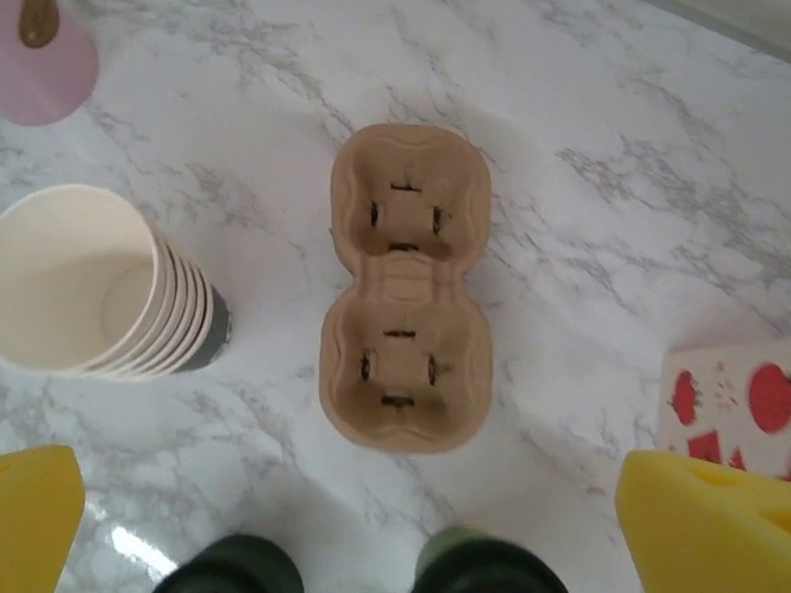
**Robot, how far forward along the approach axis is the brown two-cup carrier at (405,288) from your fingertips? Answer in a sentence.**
In the gripper's forward direction, the gap from the tips to the brown two-cup carrier at (405,288) measures 24.4 cm.

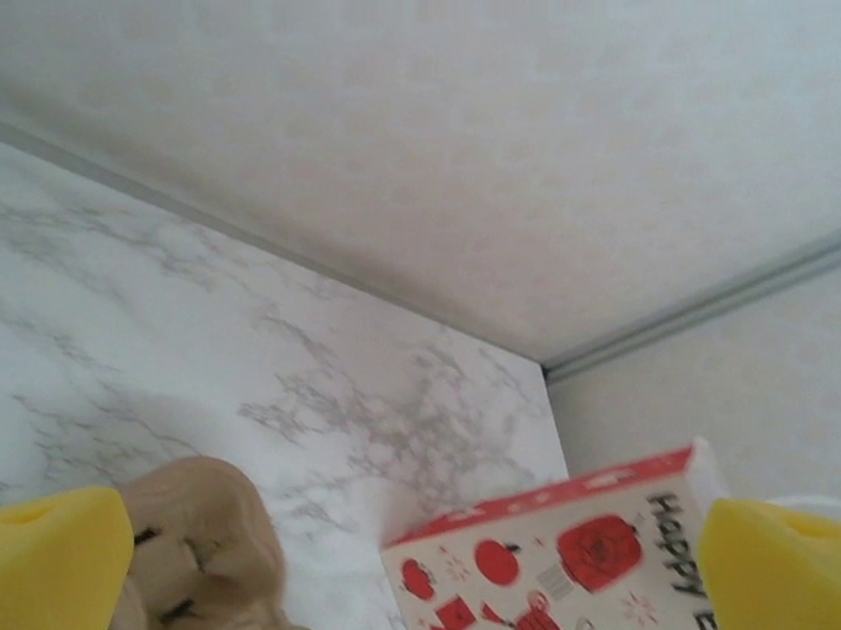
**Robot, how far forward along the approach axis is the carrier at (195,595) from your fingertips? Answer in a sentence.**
In the gripper's forward direction, the gap from the tips to the carrier at (195,595) measures 14.8 cm.

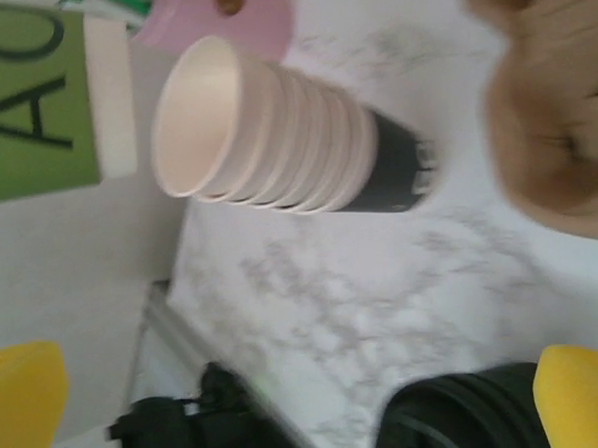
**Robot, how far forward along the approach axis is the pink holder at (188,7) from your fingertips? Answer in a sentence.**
In the gripper's forward direction, the gap from the tips to the pink holder at (188,7) measures 42.0 cm.

